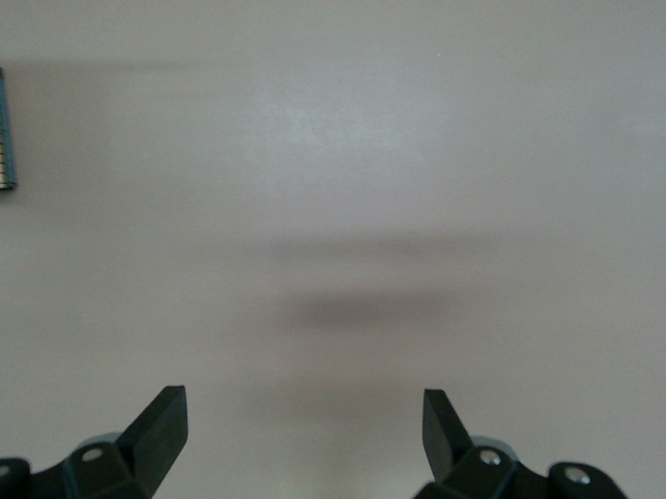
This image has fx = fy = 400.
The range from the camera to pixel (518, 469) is 10.3 cm.
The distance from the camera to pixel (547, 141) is 50.5 cm.
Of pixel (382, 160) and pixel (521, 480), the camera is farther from pixel (382, 160).
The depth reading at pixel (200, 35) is 50.1 cm.
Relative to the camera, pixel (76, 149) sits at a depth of 53.0 cm.
